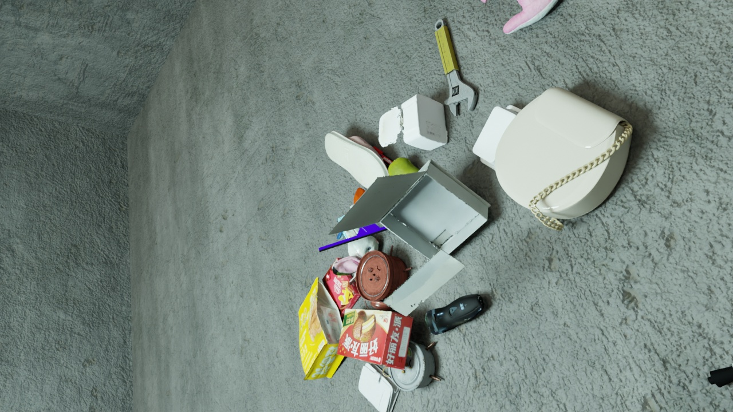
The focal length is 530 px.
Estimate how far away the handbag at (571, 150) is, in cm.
91.7
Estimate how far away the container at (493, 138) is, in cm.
104.6
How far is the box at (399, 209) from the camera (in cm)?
100.8
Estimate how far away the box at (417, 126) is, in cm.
121.2
